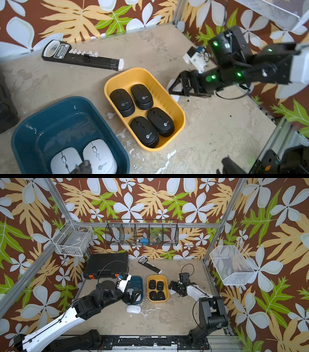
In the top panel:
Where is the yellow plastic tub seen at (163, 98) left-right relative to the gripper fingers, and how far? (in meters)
0.016 meters to the right
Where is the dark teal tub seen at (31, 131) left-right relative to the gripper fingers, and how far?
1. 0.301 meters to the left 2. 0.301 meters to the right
1
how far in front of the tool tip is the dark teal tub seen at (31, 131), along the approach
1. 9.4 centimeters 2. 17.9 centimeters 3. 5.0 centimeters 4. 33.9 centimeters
2
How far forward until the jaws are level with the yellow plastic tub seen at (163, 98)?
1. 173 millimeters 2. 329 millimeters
2
